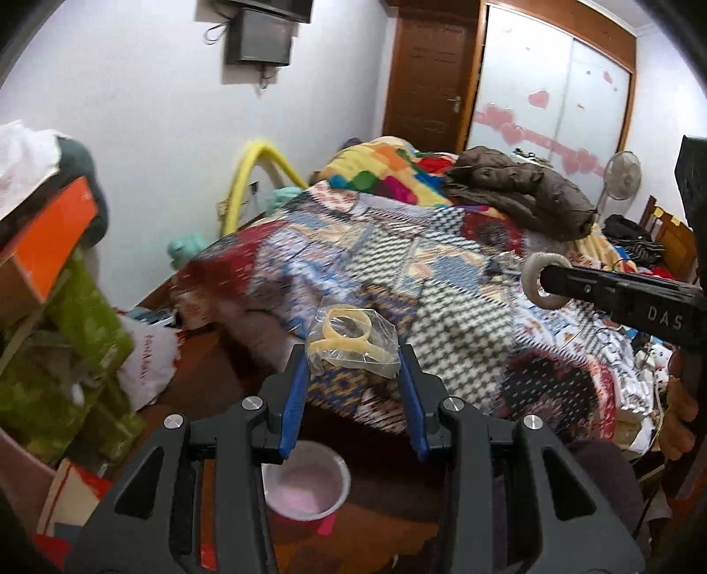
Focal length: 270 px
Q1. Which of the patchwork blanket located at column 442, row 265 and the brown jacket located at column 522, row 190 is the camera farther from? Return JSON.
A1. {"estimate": "brown jacket"}

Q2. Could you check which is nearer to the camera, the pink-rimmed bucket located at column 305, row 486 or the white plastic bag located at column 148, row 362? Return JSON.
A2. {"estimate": "pink-rimmed bucket"}

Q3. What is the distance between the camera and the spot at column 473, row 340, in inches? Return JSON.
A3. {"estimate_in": 17}

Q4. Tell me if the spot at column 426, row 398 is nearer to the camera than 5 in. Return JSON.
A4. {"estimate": true}

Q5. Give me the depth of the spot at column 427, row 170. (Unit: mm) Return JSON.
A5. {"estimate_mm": 1033}

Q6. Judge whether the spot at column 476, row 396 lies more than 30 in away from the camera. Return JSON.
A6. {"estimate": false}

